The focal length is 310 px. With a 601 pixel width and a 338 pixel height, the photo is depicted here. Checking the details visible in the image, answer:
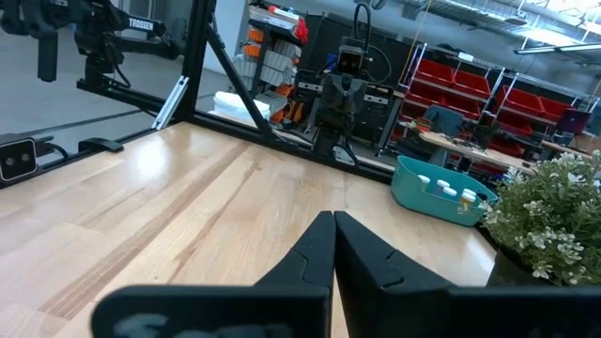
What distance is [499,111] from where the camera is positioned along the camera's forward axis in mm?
3840

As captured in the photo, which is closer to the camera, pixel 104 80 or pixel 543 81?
pixel 104 80

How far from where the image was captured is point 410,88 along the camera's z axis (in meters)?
4.217

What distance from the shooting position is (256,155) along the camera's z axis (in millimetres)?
685

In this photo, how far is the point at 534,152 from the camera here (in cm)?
358.1

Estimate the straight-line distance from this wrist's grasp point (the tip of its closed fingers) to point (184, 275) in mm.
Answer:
249

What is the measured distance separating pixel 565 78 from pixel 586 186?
523.0 cm

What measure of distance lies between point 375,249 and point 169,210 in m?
0.376

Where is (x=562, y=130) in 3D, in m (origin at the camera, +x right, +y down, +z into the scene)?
(3.112, -0.479, 3.578)

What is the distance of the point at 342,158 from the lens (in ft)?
2.540

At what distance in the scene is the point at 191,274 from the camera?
307mm

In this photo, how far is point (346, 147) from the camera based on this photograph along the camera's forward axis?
774 mm

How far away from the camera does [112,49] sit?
719 millimetres

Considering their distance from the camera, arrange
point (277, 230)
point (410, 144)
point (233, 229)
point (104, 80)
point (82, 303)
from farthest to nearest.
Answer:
point (410, 144)
point (104, 80)
point (277, 230)
point (233, 229)
point (82, 303)

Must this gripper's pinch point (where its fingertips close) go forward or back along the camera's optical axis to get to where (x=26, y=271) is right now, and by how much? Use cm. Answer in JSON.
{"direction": "forward", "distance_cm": 14.7}

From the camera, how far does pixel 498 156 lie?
251.0 cm

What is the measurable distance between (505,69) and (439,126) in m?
1.866

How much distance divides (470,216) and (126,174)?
0.644m

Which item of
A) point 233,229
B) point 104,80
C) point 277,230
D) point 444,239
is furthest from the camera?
point 104,80

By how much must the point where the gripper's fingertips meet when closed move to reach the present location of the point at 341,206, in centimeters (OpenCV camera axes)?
(6.3, 4.6, 45.4)

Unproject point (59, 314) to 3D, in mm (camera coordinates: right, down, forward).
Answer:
(-186, 110, 231)

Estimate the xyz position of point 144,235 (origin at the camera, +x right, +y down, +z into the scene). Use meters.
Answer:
(-0.177, 0.072, 0.340)

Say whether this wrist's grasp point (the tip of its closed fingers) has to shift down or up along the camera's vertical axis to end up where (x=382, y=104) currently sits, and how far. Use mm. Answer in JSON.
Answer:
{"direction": "up", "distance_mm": 147}

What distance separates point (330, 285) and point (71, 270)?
1.000ft

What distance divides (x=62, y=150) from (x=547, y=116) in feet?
15.414

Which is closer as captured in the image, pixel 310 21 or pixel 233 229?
pixel 233 229

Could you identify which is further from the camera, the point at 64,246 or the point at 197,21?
the point at 197,21
